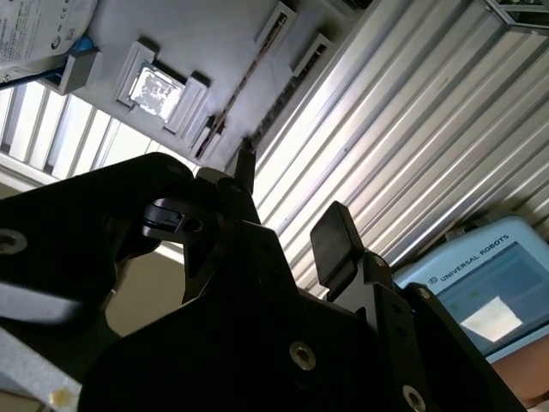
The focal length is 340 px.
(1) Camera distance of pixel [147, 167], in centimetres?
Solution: Around 10.2 centimetres.
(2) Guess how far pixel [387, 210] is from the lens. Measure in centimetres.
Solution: Around 36.5 centimetres.
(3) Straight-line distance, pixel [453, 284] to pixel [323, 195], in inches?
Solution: Around 7.0 inches.
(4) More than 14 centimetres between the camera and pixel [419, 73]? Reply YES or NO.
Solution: YES.
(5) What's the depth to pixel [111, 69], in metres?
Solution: Around 0.278 metres.
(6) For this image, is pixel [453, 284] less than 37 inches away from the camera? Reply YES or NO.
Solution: YES.
